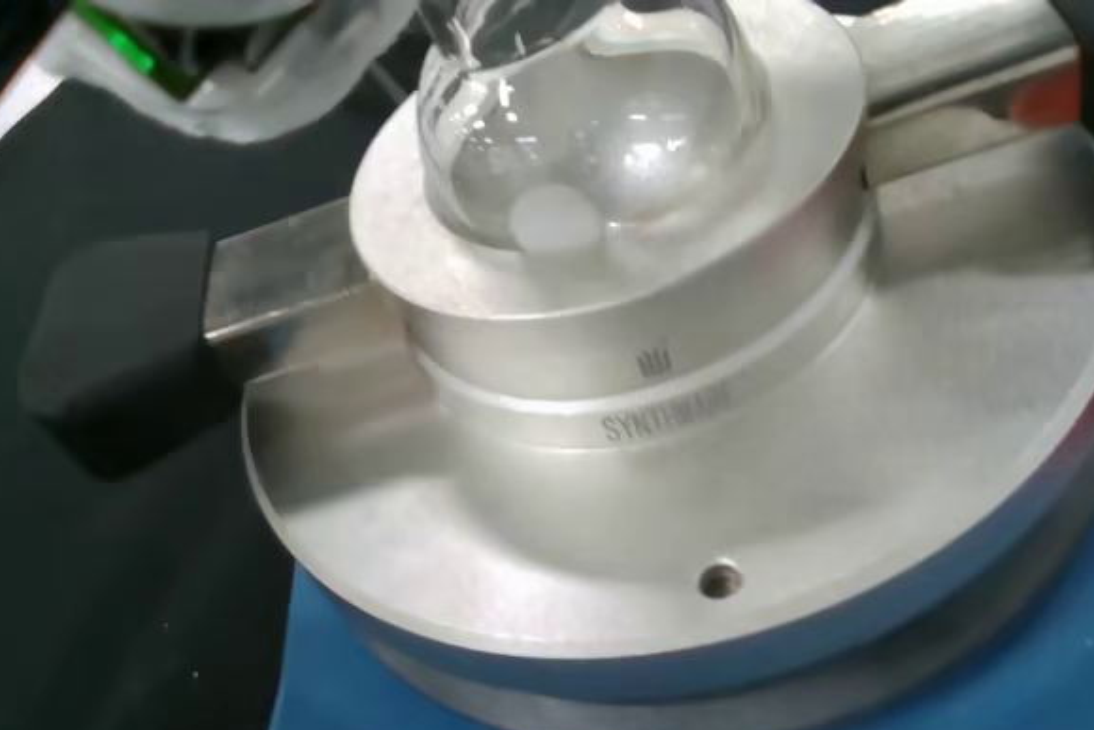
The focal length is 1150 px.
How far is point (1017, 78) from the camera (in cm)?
15.7
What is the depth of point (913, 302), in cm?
16.7
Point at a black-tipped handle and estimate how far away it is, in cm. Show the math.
Pixel: (125, 348)
Opposite edges: (20, 374), (206, 344)
Span in pixels = √((206 − 20)² + (374 − 344)²) = 188 px
Physical span ≈ 3.0 cm
Depth = focal length × physical span ÷ span in pixels = 1150 × 3.0 ÷ 188 = 18.4 cm
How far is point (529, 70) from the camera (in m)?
0.160
